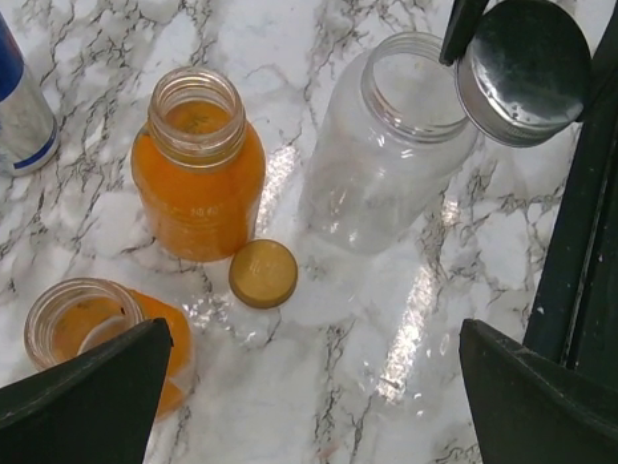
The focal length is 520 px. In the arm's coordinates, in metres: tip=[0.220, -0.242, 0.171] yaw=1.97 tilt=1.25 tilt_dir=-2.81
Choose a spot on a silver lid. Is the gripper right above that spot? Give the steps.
Silver lid: pixel (524, 68)
Spot straight below the gripper: (274, 398)
Gap right in the image ≈ 0.074 m
Gap up in the image ≈ 0.097 m
Image right, in the arm's axes = (cos(yaw), sin(yaw)) = (cos(1.97), sin(1.97)) = (-0.389, 0.921)
Image up, in the arm's axes = (-sin(yaw), cos(yaw)) = (-0.921, -0.389)
Move = gap right · image right + gap up · image up = 0.074 · (-0.389, 0.921) + 0.097 · (-0.921, -0.389) = (-0.118, 0.030) m
New position = tip + move = (0.220, -0.242) + (-0.118, 0.030) = (0.102, -0.212) m
Length of the move = √((-0.118)² + 0.030²) = 0.122 m
Lined up (within 0.02 m)? 0.122 ≥ 0.02, so no
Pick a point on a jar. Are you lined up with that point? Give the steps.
Jar: pixel (196, 160)
Spot straight below the gripper: (274, 398)
Gap right in the image ≈ -0.043 m
Gap up in the image ≈ 0.082 m
Image right, in the arm's axes = (cos(yaw), sin(yaw)) = (cos(1.97), sin(1.97)) = (-0.389, 0.921)
Image up, in the arm's axes = (-sin(yaw), cos(yaw)) = (-0.921, -0.389)
Move = gap right · image right + gap up · image up = -0.043 · (-0.389, 0.921) + 0.082 · (-0.921, -0.389) = (-0.059, -0.072) m
New position = tip + move = (0.220, -0.242) + (-0.059, -0.072) = (0.161, -0.314) m
Length of the move = √((-0.059)² + (-0.072)²) = 0.093 m
Lined up (within 0.02 m)? 0.093 ≥ 0.02, so no
